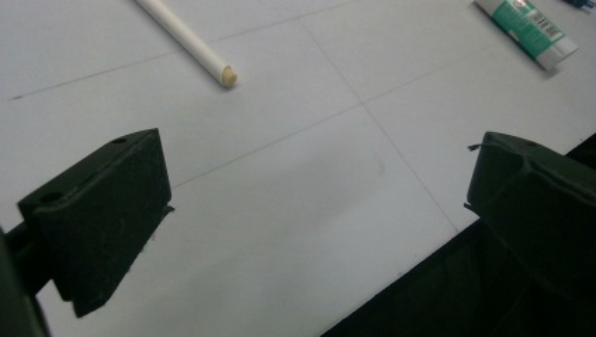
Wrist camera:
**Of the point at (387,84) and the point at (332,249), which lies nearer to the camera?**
It's the point at (332,249).

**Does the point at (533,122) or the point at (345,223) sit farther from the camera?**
The point at (533,122), I'd say.

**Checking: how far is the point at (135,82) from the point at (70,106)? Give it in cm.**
They're about 3.9 centimeters apart.

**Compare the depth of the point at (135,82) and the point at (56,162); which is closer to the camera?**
Should be the point at (56,162).

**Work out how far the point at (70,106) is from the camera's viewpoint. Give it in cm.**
About 18.4 centimeters from the camera.

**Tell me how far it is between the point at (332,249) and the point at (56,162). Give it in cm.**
I get 16.2 centimeters.

